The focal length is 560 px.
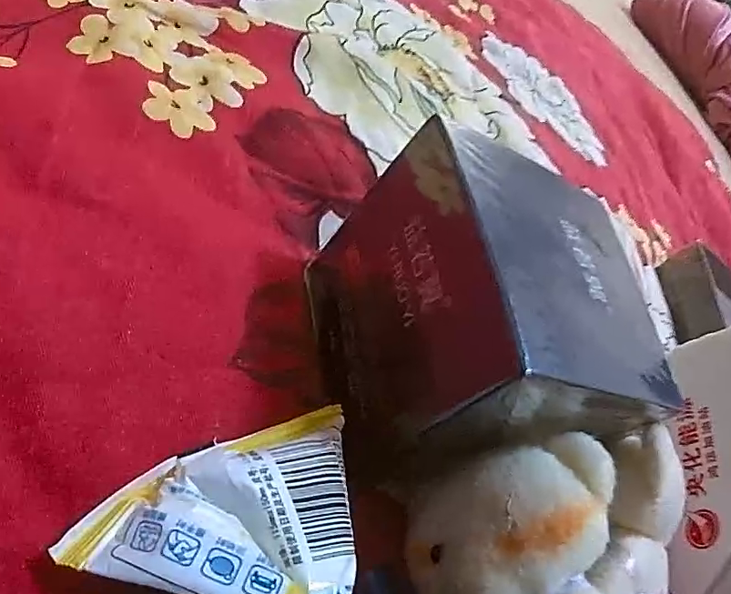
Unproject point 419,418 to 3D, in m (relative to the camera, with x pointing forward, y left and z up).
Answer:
(0.120, -0.012, -0.026)

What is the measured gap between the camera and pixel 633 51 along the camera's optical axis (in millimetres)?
770

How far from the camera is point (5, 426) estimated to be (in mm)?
95

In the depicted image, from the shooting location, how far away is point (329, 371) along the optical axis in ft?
0.494

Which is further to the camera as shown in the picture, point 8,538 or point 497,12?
point 497,12

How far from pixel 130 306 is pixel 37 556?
61 mm

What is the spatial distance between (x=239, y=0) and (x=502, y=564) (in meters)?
0.252

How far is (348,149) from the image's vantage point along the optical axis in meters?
0.198

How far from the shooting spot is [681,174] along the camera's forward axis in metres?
0.474

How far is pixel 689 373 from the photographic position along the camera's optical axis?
0.215m

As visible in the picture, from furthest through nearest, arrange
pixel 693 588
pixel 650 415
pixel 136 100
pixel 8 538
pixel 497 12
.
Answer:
1. pixel 497 12
2. pixel 693 588
3. pixel 136 100
4. pixel 650 415
5. pixel 8 538

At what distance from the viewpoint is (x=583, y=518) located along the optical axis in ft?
0.365

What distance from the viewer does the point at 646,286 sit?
29.4cm

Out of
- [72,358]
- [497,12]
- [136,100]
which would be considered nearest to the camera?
[72,358]

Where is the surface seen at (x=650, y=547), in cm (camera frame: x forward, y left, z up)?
(13.7, -8.6, -6.6)

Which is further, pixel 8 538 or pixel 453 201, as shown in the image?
pixel 453 201

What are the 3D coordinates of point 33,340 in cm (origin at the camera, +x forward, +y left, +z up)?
(10.6, 7.1, -0.6)

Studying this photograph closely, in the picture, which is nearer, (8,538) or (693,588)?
(8,538)

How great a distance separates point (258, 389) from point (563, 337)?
74 millimetres

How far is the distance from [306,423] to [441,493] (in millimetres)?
37

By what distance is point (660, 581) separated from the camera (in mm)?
135

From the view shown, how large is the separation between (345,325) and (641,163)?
38.1cm

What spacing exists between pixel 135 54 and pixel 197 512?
149 mm
